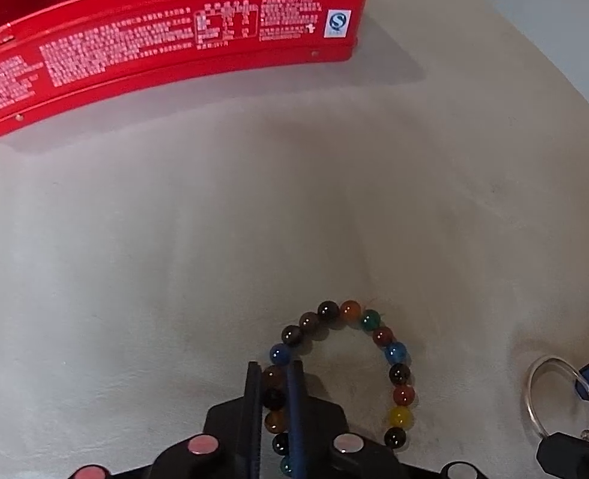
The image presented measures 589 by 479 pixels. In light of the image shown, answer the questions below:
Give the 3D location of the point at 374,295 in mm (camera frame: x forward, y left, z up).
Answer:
(143, -32, -22)

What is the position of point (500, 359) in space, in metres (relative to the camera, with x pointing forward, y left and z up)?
(0.136, -0.090, -0.049)

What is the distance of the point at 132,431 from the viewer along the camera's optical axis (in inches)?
4.10

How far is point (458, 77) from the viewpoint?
0.796ft

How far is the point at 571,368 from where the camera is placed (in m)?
0.14

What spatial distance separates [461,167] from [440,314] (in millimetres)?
91

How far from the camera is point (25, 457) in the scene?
0.09m

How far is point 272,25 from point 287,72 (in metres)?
0.03

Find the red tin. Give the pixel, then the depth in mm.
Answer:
(152, 44), 166 mm

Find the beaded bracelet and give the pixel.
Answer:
[399, 381]

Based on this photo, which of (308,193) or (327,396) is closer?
(327,396)

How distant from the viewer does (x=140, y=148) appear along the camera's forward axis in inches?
6.51

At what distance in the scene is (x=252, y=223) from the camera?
151 millimetres

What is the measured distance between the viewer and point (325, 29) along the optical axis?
0.645 ft

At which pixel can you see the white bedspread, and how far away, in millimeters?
[92,260], 133 millimeters

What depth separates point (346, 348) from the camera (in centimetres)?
13.0

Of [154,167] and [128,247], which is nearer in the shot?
[128,247]

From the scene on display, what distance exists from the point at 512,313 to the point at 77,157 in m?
0.22

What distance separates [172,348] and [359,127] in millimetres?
144

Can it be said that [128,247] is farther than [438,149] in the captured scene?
No
